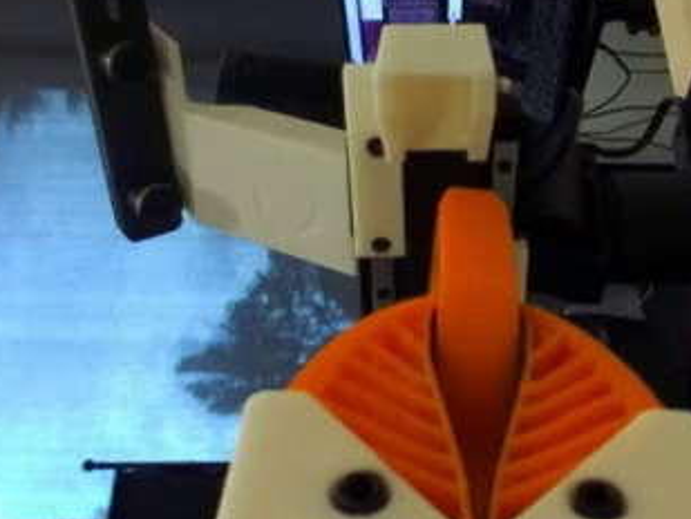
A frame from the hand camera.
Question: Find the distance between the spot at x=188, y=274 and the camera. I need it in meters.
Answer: 2.32 m

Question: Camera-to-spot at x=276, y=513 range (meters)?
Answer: 0.12 m

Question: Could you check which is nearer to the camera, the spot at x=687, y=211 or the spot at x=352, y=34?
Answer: the spot at x=687, y=211

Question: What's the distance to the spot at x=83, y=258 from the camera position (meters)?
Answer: 2.35 m

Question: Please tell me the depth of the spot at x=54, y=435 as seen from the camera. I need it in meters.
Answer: 2.16 m

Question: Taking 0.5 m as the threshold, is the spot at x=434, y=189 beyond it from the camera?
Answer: no

